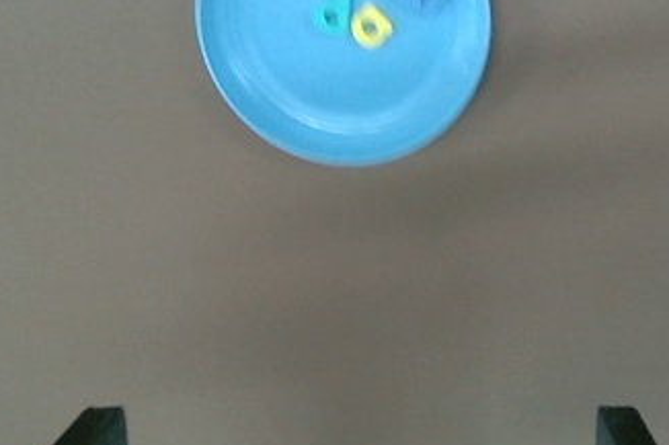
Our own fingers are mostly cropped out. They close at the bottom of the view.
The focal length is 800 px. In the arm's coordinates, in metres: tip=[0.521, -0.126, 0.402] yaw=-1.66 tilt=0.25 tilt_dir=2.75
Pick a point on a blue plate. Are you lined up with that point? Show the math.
Blue plate: pixel (341, 7)
Going straight down, the gripper lands at: (442, 24)
Error right in the image ~ -0.068 m
Error up in the image ~ 0.013 m
Image right, in the arm's axes = (cos(yaw), sin(yaw)) = (cos(-1.66), sin(-1.66)) = (-0.089, -0.996)
Image up, in the arm's axes = (-sin(yaw), cos(yaw)) = (0.996, -0.089)
Move = error right * image right + error up * image up = -0.068 * (-0.089, -0.996) + 0.013 * (0.996, -0.089) = (0.019, 0.067) m
Goal = tip + move = (0.521, -0.126) + (0.019, 0.067) = (0.540, -0.059) m
Length of the move = sqrt(0.019**2 + 0.067**2) = 0.070 m
Lined up (within 0.02 m)? 0.070 >= 0.02, so no
